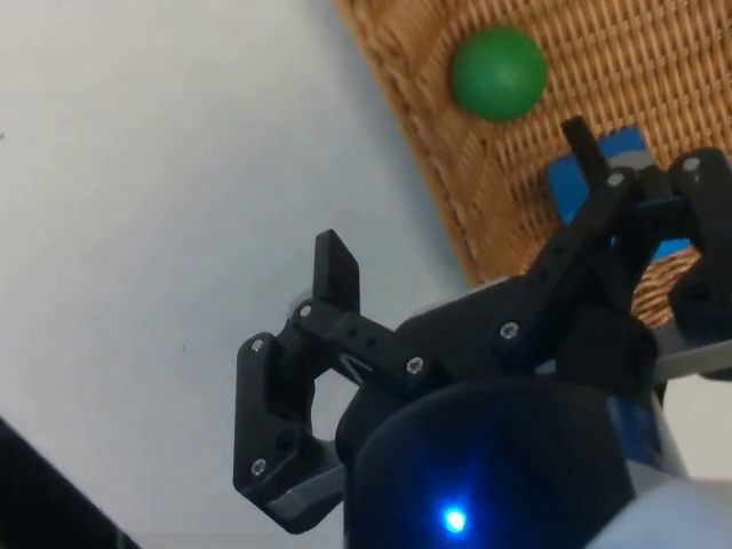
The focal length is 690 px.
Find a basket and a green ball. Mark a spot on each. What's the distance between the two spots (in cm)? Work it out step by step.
Basket: pixel (646, 63), depth ≈ 34.5 cm
Green ball: pixel (499, 68), depth ≈ 31.9 cm
Difference across the image ≈ 7.8 cm
Depth difference = 34.5 - 31.9 = 2.6 cm
Straight-line distance = √(difference across the image² + depth difference²) = √(7.8² + 2.6²) = 8.2 cm
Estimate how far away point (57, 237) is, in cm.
44.9
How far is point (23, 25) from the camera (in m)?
0.363
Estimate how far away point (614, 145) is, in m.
0.362
